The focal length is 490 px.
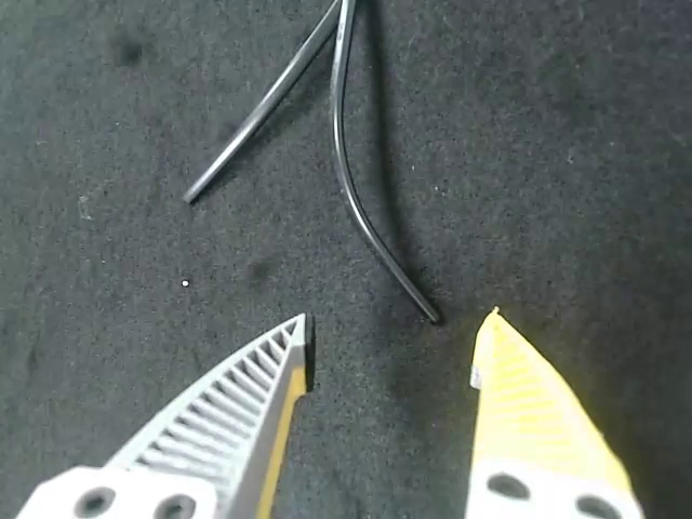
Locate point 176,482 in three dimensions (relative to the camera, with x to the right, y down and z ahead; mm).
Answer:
(-24, 35, 74)

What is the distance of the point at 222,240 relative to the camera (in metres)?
0.167

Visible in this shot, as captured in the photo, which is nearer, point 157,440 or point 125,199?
point 157,440

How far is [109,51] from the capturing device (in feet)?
0.642

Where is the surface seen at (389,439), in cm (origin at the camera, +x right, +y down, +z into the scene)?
(1.6, 5.3, 13.9)

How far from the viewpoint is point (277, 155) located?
6.43 inches

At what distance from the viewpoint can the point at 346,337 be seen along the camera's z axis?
0.147 meters

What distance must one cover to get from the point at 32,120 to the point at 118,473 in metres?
0.183

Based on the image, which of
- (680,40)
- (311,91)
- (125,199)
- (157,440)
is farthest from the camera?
(125,199)

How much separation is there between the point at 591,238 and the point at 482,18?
7.1cm

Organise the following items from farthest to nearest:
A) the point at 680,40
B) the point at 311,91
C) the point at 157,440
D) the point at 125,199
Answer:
the point at 125,199
the point at 311,91
the point at 680,40
the point at 157,440

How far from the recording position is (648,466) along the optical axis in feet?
0.386

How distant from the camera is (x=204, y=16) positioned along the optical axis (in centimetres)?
18.1

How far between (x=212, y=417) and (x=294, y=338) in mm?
28

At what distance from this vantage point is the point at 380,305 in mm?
145

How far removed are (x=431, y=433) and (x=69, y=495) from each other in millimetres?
93

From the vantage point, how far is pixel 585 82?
0.437ft

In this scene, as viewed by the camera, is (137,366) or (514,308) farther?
(137,366)

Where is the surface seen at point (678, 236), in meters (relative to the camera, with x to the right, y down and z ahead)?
(0.085, -0.004, 0.121)

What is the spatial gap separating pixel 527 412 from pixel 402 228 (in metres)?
0.068

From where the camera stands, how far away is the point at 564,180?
132mm

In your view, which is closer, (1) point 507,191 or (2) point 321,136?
(1) point 507,191

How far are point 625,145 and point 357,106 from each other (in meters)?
0.076
